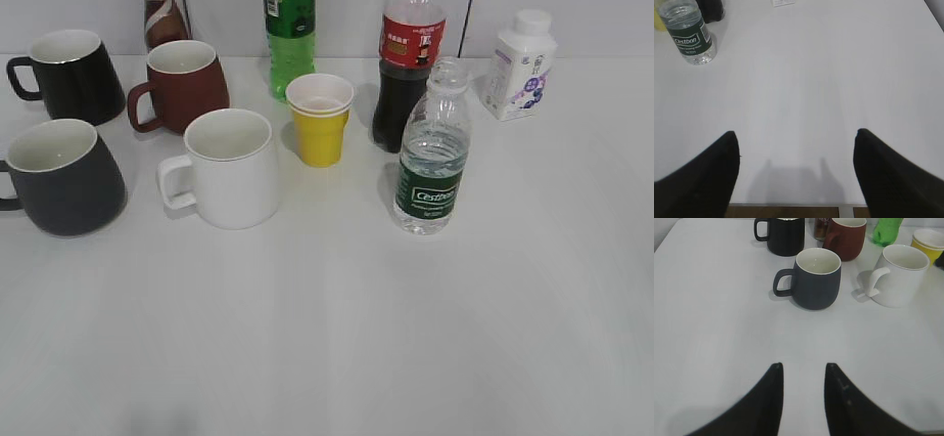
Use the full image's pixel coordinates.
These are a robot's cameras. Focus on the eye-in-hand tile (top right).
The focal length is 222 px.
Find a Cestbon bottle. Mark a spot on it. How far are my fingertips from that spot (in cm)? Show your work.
Where the fingertips would meet: at (797, 147), depth ≈ 12.1 cm
Cestbon bottle: at (689, 34), depth ≈ 33.3 cm
Forward = object depth - fingertip depth = 33.3 - 12.1 = 21.2 cm
Right of the fingertips ≈ -16.2 cm
Down from the fingertips ≈ -12.4 cm
Straight-line distance = √(forward² + right² + down²) = √(21.2² + (-16.2)² + (-12.4)²) = 29.4 cm
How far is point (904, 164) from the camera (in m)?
0.08
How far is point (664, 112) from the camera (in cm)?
32.7
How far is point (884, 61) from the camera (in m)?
0.37
